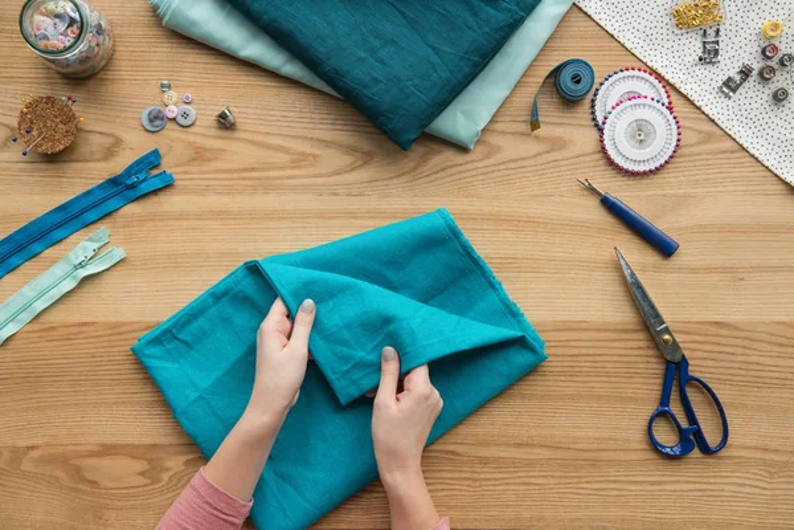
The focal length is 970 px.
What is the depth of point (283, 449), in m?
1.011
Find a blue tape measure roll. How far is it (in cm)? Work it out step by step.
Position in the image: (568, 84)
Opposite edges: (531, 123), (589, 64)
Apparent size = √((589 - 531)² + (123 - 64)²) = 83 px
True size ≈ 9.0 cm
Distance = focal length · true size / apparent size = 970 · 9.0 / 83 = 105.2 cm
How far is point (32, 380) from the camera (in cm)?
104.4
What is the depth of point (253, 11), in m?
1.015
